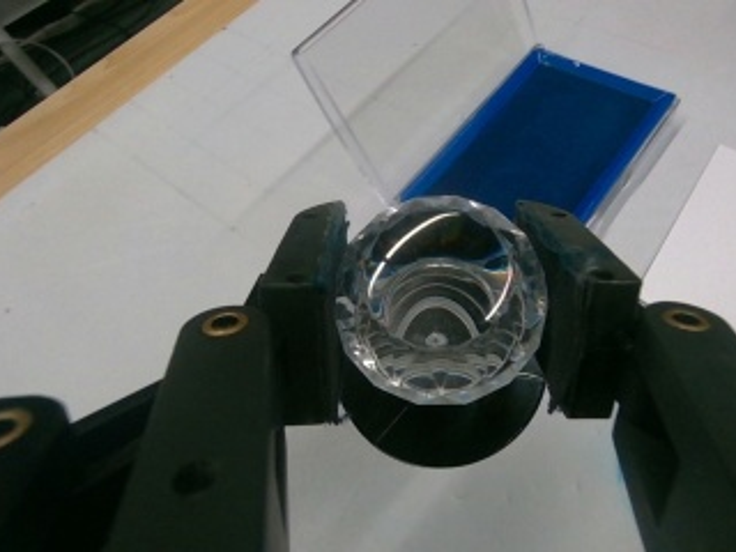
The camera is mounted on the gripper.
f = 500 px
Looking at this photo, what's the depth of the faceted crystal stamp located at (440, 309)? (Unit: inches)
3.8 in.
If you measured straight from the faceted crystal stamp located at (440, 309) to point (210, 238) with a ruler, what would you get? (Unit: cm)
21.1 cm.
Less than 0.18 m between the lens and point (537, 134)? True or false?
False.
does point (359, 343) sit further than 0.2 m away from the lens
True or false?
False.
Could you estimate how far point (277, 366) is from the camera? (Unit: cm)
7.7 cm.
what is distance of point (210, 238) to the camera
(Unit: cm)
28.0 cm.
